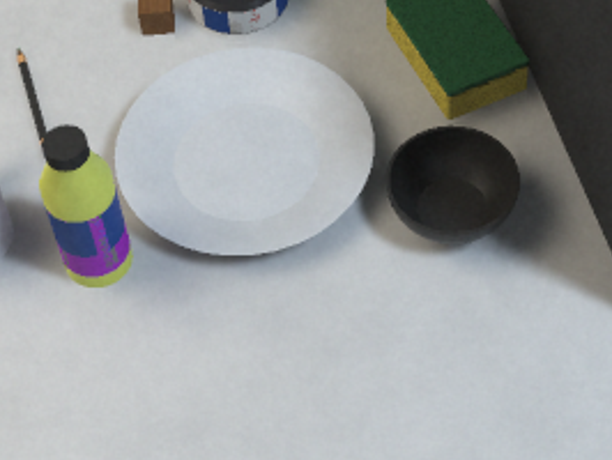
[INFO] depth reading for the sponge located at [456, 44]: 1.2 m.
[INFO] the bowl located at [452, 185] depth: 1.2 m.
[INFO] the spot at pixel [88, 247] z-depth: 1.1 m.
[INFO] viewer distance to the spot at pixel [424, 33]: 1.3 m.
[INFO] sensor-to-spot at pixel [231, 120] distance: 1.3 m.
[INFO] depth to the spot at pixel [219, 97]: 1.3 m.
